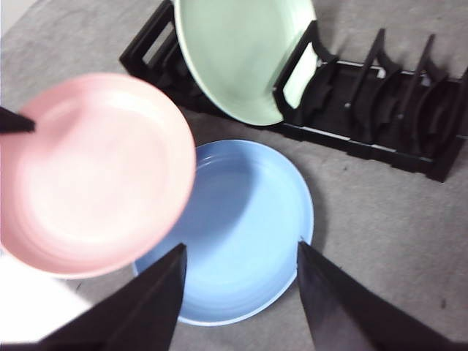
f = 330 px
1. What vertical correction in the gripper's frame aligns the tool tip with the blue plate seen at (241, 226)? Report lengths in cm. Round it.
11 cm down
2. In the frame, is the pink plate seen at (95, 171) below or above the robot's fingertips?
above
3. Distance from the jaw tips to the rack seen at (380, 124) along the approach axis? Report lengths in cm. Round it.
around 25 cm
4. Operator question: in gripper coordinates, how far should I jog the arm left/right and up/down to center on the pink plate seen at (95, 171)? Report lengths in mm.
141 mm left; 42 mm down
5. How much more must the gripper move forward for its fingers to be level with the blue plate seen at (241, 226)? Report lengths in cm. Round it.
around 21 cm
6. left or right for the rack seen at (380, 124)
right
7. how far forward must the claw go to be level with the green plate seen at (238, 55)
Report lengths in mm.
around 286 mm
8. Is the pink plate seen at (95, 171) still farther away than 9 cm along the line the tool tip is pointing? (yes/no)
yes
